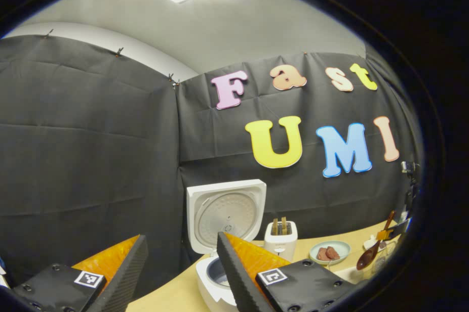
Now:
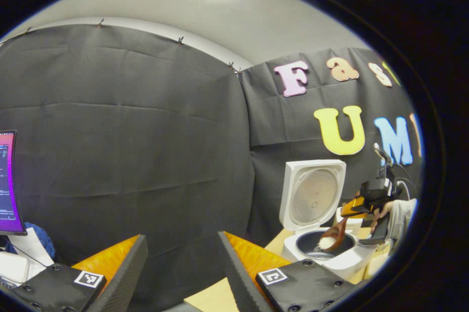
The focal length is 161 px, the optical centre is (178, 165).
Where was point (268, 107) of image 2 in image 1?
[199, 121]
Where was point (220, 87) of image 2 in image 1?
[151, 102]
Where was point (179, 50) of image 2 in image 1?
[114, 63]
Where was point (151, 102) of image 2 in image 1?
[70, 121]
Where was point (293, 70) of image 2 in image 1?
[231, 81]
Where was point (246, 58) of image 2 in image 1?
[192, 68]
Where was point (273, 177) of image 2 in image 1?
hidden
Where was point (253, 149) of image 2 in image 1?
[182, 164]
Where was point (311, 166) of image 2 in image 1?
[216, 191]
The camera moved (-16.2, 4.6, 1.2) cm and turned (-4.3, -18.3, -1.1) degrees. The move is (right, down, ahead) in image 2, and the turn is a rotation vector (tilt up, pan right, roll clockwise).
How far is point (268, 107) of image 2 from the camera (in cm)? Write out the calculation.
Same point in image 1: (199, 121)
Lens distortion: too large to triangulate
Depth by eye ≈ 103.4 cm
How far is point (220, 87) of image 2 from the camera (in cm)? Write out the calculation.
Same point in image 1: (151, 102)
Lens distortion: too large to triangulate
Depth by eye ≈ 106.2 cm
